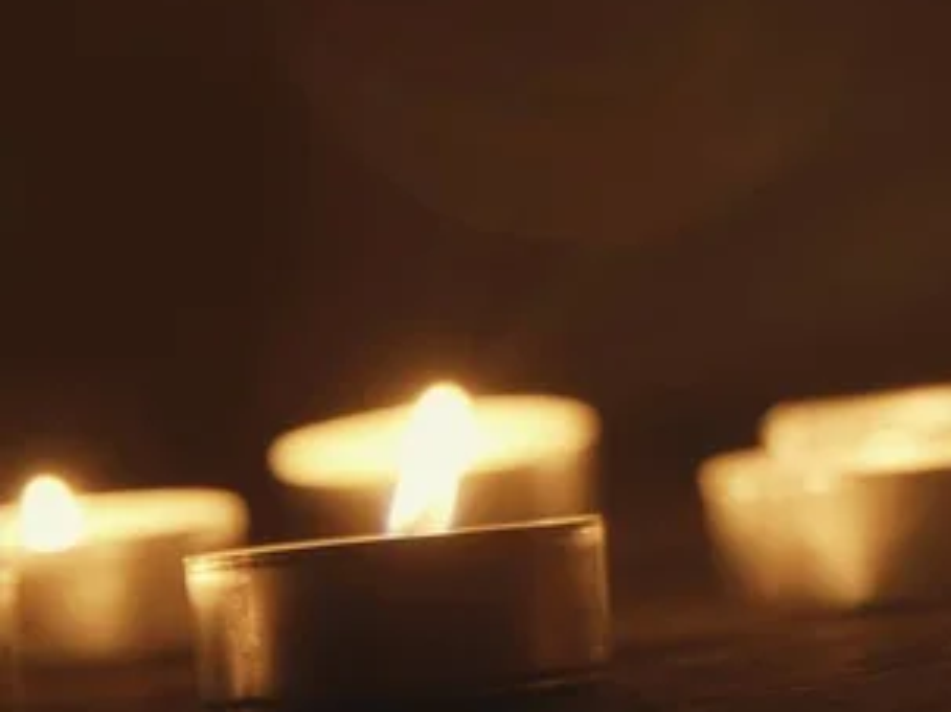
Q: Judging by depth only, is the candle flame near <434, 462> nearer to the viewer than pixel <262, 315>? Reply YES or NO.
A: YES
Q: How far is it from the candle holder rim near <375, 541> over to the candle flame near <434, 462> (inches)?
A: approximately 1.6 inches
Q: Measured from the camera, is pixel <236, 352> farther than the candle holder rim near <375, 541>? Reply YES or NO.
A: YES
